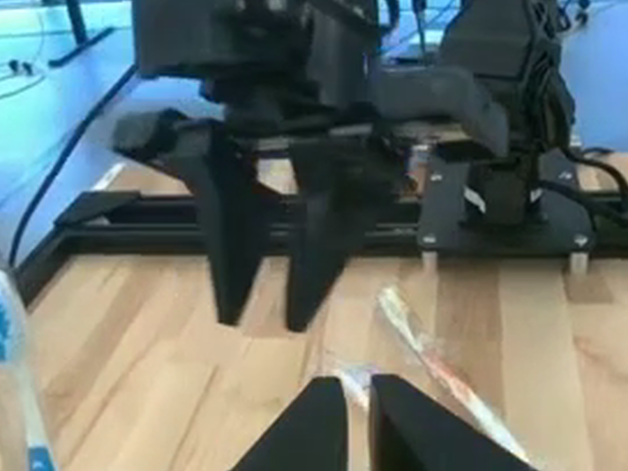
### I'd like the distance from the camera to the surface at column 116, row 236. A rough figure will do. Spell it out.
sixty-three centimetres

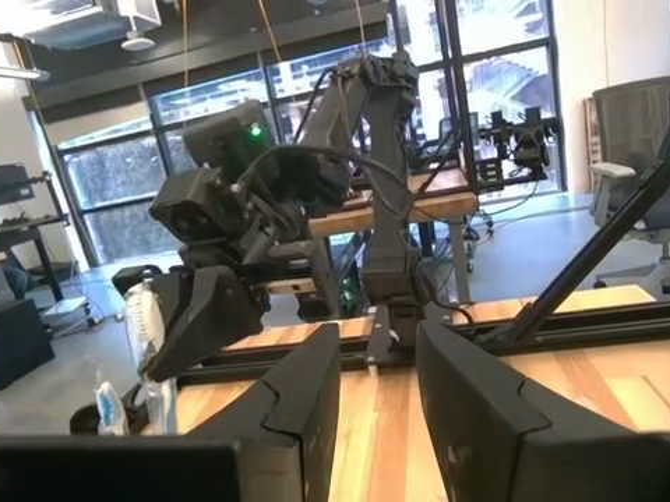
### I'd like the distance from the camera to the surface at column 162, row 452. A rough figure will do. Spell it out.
three centimetres

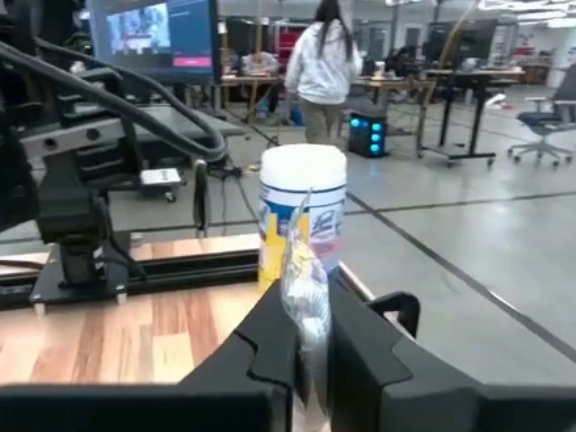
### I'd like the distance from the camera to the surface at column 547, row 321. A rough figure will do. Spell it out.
two hundred thirteen centimetres

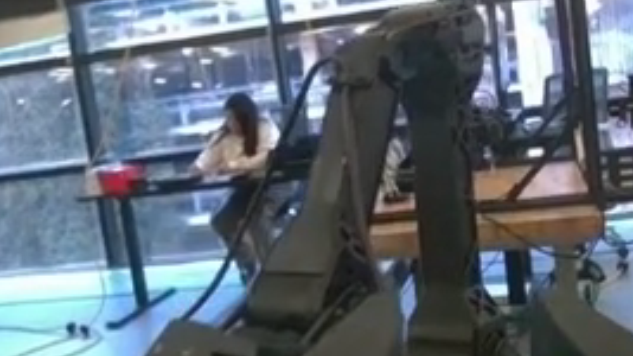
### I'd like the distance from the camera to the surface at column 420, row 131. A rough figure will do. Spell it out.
sixty-one centimetres

